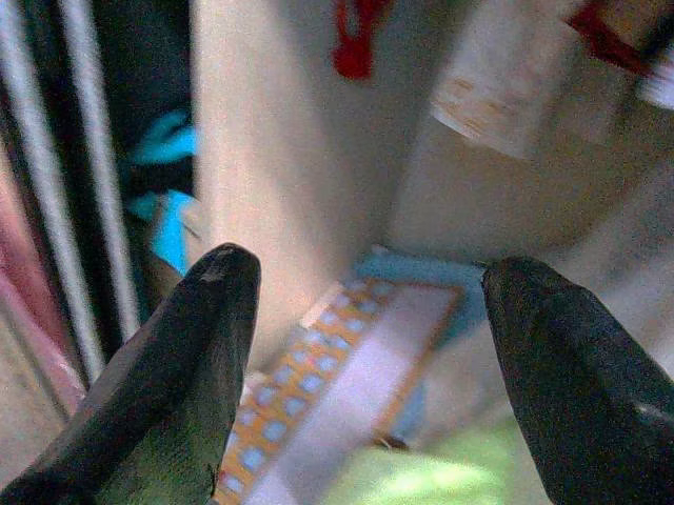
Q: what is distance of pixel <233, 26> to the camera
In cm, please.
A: Around 34.8cm.
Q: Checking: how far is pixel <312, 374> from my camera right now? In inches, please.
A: It's about 21.7in away.
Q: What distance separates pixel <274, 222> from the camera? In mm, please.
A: 529mm.
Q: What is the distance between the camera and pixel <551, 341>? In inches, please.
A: About 2.8in.
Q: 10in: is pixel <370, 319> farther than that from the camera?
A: Yes.
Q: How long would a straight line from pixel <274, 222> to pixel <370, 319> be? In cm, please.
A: About 19.1cm, straight-line.
